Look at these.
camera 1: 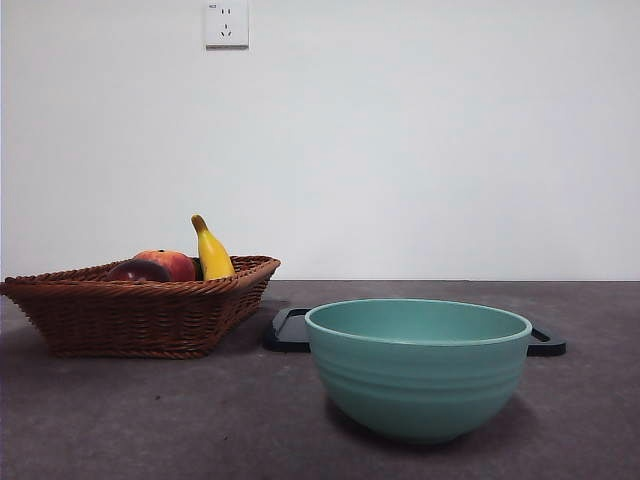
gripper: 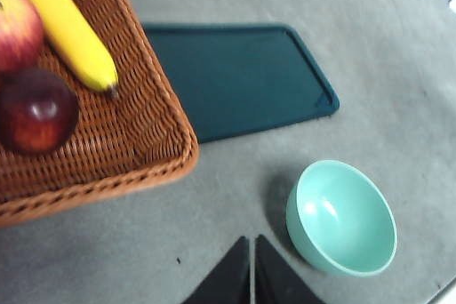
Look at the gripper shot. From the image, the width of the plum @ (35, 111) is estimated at 6.3 cm.
